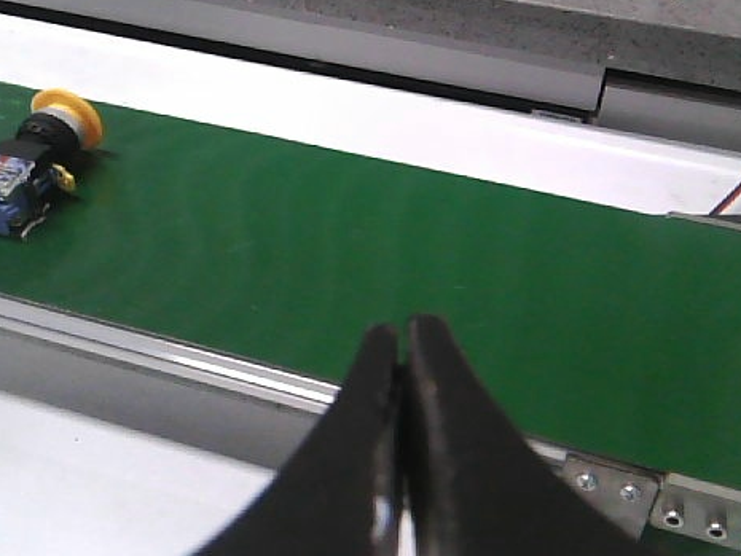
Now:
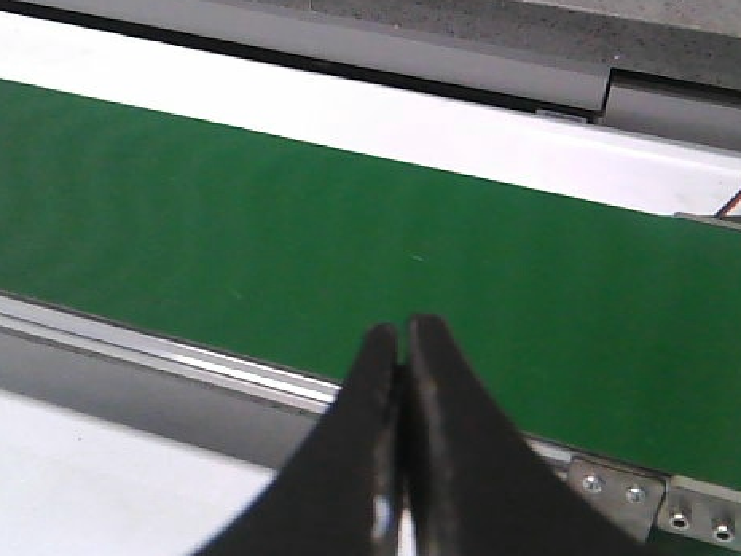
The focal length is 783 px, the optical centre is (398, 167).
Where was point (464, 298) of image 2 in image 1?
[459, 298]
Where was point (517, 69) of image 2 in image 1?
[511, 69]
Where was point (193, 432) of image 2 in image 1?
[188, 433]
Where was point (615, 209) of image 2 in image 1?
[610, 209]
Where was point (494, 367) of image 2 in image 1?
[489, 366]
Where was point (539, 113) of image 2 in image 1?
[534, 113]
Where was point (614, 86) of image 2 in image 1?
[608, 86]
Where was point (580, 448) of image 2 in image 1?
[576, 446]
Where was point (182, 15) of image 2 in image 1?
[177, 16]
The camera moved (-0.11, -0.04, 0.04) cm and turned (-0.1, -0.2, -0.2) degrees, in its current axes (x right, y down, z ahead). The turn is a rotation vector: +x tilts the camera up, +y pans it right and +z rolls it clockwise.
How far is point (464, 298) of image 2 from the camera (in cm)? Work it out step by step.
Same point in image 1: (459, 298)
Lens distortion: small
Without the rotation = (459, 298) rotated by (0.1, 0.2, 0.2) degrees = (461, 297)
Shift in x = 461 - 464 = -3 px, too small to triangulate
Depth ≈ 34.9 cm
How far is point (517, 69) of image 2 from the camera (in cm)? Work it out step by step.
Same point in image 1: (511, 69)
Lens distortion: small
Without the rotation = (511, 69) rotated by (0.1, 0.2, 0.2) degrees = (514, 68)
Shift in x = 514 - 517 = -3 px, too small to triangulate
Depth ≈ 59.0 cm
